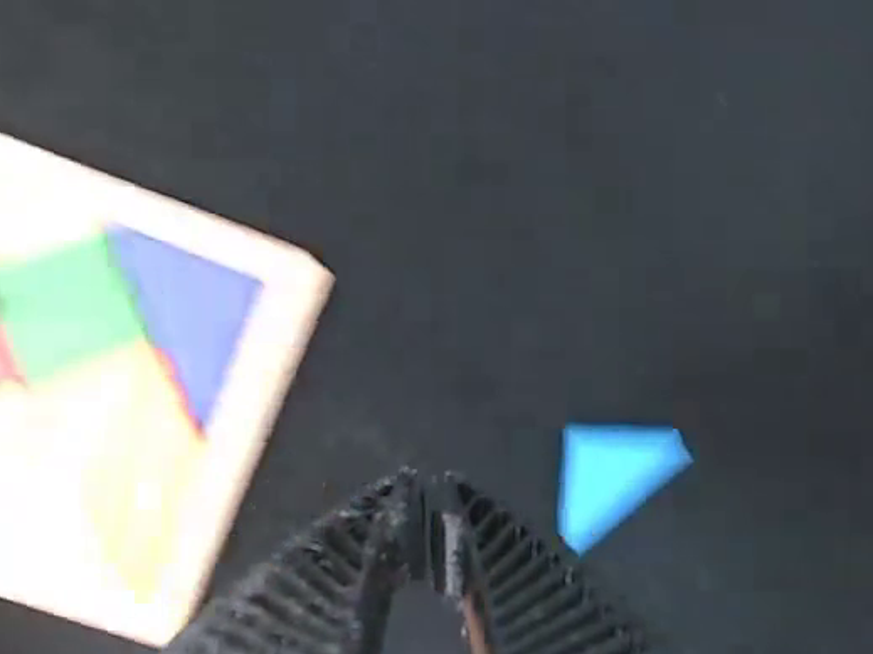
Q1. Switching this landscape shot to portrait by rotating it 90 degrees to the left, is the light blue triangle below or above the green wooden square?
A1. Above

Q2. If the green wooden square and the light blue triangle swapped places, would the green wooden square end up farther right in the picture?
A2. Yes

Q3. If this photo were turned upside down, which would then appear higher in it: the green wooden square or the light blue triangle?
A3. The light blue triangle

